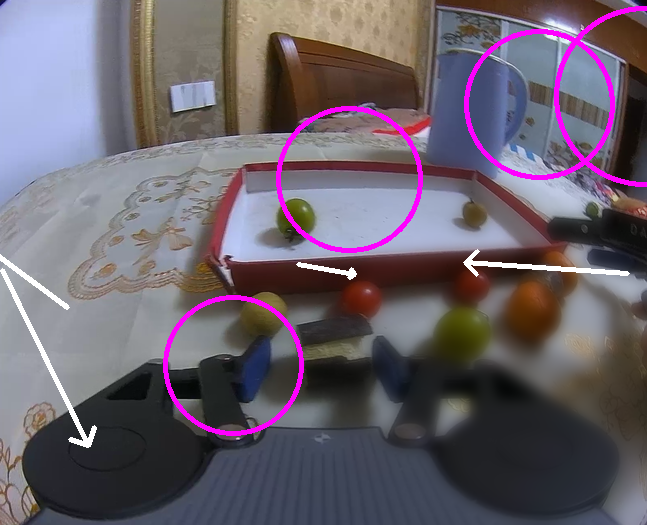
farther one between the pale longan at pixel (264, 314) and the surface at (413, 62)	the surface at (413, 62)
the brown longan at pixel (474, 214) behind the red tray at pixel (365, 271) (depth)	9.7 centimeters
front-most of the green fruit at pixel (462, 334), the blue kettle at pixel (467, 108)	the green fruit
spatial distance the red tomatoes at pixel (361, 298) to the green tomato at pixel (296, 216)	10.2 centimeters
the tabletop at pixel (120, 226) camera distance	28.1 centimeters
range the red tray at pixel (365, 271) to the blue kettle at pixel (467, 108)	42.2 centimeters
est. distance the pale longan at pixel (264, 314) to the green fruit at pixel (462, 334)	11.1 centimeters
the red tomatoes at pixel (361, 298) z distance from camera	18.3 centimeters
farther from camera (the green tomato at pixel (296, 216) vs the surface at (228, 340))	the green tomato at pixel (296, 216)
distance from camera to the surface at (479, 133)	44.9 centimeters
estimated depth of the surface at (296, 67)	111.4 centimeters
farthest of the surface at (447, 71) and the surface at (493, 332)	the surface at (447, 71)
